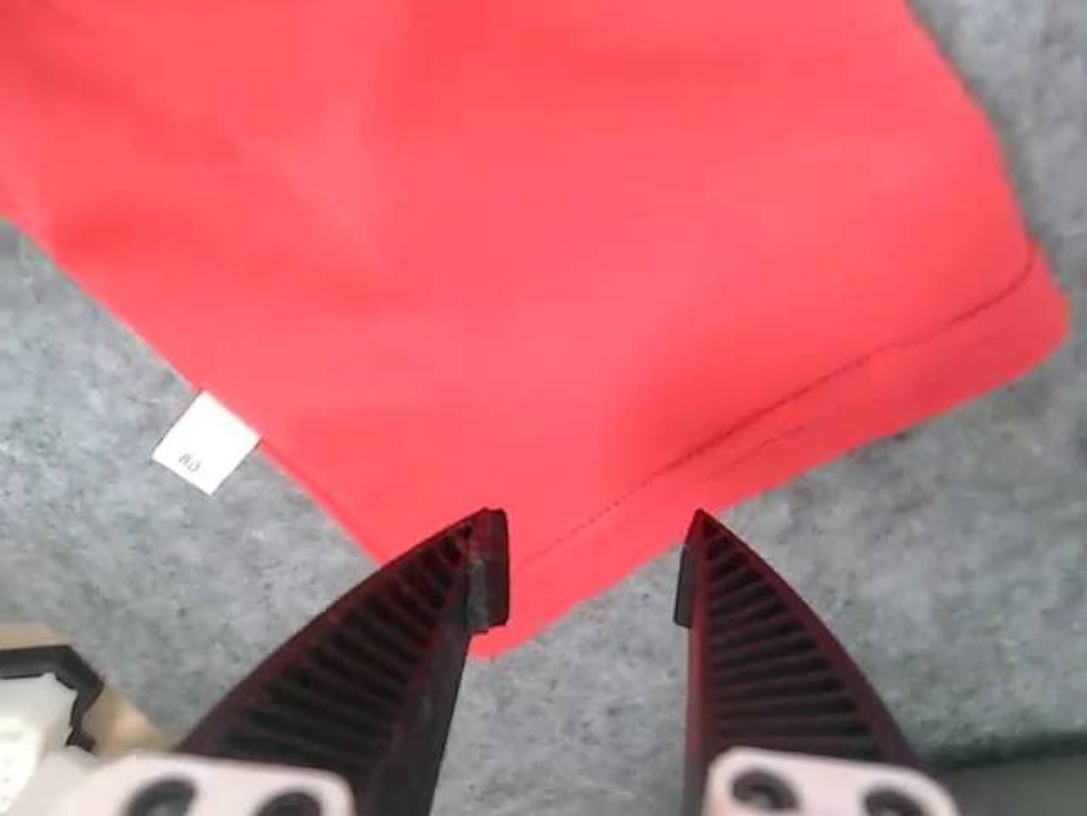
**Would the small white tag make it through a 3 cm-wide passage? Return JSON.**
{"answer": true}

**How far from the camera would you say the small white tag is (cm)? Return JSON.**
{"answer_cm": 18.0}

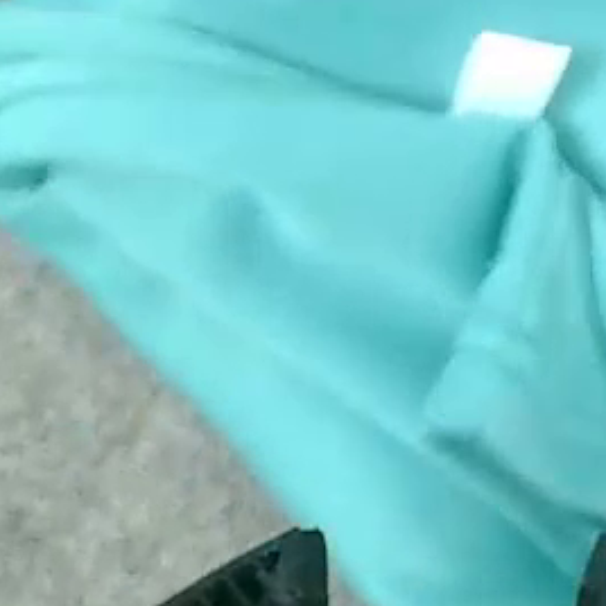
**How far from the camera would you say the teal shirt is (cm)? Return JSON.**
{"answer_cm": 14.9}

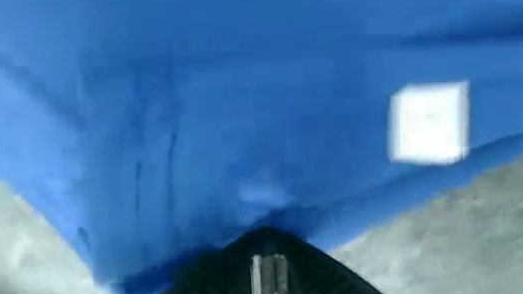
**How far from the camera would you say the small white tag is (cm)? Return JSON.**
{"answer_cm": 12.0}

